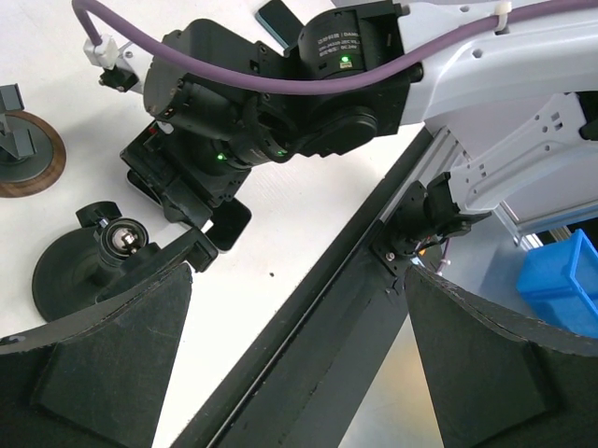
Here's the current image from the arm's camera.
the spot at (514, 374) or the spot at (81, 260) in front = spot at (514, 374)
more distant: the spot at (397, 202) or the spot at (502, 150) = spot at (397, 202)
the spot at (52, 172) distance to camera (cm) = 36.1
